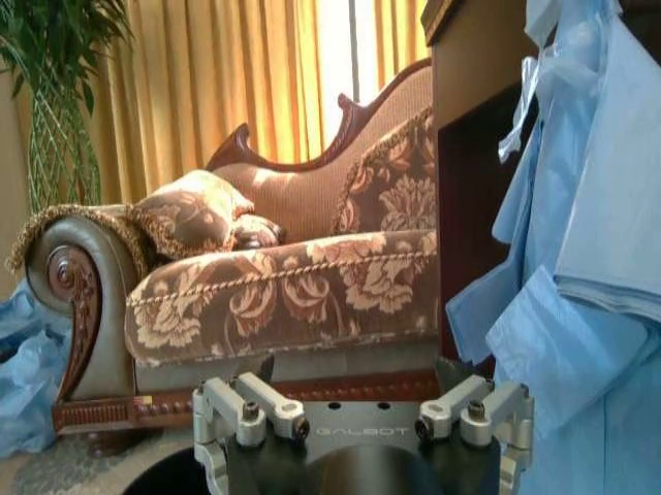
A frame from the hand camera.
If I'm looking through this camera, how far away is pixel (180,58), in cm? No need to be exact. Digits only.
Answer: 244
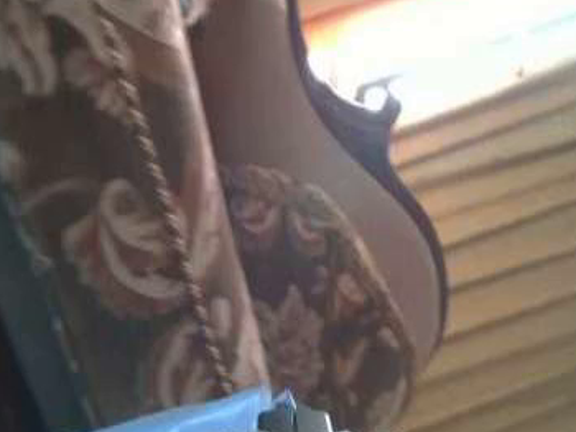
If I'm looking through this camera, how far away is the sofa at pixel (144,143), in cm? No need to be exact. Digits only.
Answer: 57
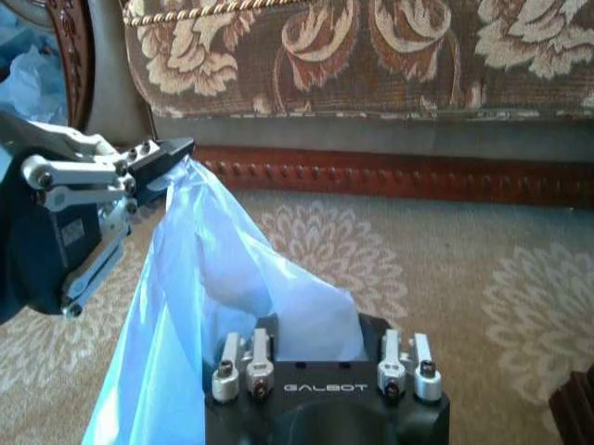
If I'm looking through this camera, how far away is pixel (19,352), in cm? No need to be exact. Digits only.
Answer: 61
